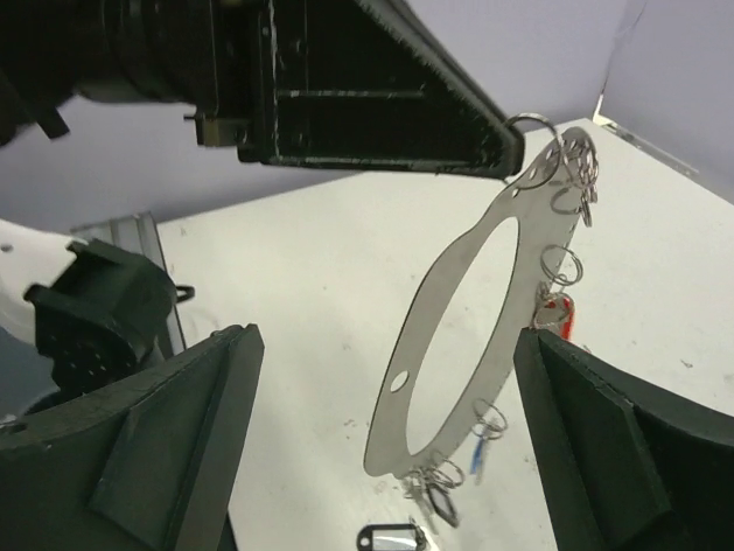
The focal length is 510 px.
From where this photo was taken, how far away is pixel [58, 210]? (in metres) 0.613 m from the camera.
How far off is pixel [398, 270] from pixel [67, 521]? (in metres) 0.511 m or so.
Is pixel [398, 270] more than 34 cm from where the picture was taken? yes
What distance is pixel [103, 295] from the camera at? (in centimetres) About 34.8 cm.
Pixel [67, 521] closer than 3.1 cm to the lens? no
